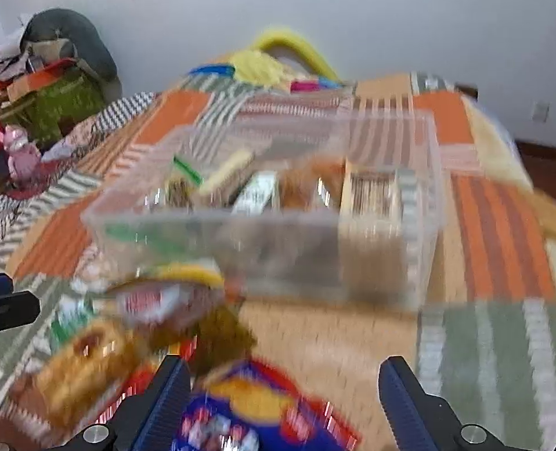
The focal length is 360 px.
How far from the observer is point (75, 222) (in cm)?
42.9

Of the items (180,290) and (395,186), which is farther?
(395,186)

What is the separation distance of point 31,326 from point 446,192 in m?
0.419

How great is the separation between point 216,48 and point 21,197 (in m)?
1.093

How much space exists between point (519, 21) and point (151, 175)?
166.2 centimetres

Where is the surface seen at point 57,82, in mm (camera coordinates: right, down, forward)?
(-1043, -730, 1394)

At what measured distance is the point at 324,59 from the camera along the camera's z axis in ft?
4.881

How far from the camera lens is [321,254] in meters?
0.203

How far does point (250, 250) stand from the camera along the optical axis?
0.217 meters

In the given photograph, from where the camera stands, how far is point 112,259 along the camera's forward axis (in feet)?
0.904

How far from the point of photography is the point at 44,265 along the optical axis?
0.368 metres

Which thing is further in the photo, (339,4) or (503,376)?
(339,4)

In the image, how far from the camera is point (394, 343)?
193 millimetres

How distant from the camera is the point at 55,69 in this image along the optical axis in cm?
138.1

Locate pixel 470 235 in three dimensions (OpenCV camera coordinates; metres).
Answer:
(0.145, 0.003, 0.244)

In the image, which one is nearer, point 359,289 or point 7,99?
point 359,289

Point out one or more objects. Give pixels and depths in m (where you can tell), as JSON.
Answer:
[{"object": "pink toy", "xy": [20, 156], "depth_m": 0.945}, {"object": "clear plastic bin", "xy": [426, 215]}, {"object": "blue chip bag", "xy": [234, 448], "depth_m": 0.116}]

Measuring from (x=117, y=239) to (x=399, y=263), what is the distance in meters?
0.197
